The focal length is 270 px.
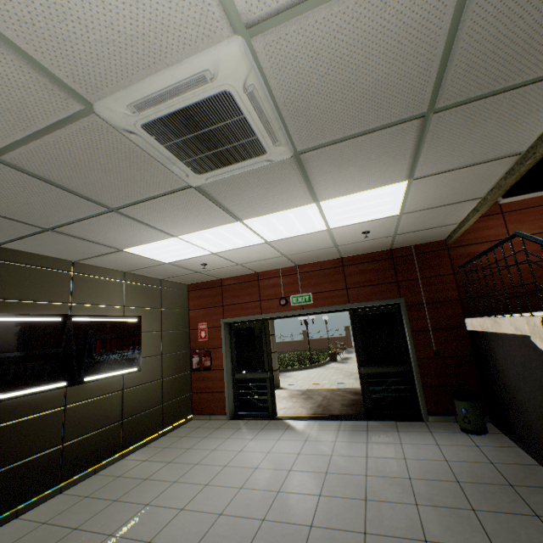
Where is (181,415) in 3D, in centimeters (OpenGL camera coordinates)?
(-204, -328, -619)

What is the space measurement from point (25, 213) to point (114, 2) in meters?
2.52

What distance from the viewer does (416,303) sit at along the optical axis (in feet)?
17.5

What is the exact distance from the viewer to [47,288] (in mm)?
3998

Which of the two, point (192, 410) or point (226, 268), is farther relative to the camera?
point (192, 410)

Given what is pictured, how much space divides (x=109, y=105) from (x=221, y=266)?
4.19 m

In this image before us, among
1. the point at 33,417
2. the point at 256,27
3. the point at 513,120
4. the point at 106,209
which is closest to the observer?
the point at 256,27

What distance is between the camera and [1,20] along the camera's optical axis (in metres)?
1.17

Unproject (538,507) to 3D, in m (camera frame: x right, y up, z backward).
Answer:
(2.54, -2.25, -2.58)

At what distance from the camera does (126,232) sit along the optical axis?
350 centimetres

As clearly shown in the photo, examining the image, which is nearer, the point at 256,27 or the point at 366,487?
the point at 256,27

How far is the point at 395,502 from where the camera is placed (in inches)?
112

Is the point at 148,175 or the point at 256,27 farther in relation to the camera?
the point at 148,175

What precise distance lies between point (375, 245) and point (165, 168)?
13.7ft

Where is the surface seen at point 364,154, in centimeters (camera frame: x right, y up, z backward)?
(81, 101, -236)

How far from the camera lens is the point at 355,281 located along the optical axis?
5785 millimetres

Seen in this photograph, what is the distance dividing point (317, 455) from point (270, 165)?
4114mm

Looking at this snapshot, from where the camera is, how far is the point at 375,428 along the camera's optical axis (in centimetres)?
488

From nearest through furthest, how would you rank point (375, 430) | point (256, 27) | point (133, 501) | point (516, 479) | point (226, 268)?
1. point (256, 27)
2. point (516, 479)
3. point (133, 501)
4. point (375, 430)
5. point (226, 268)

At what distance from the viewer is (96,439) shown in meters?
4.30

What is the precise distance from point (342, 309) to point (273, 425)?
2.80 metres

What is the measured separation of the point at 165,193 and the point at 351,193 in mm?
1998

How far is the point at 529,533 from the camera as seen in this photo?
2.30 m
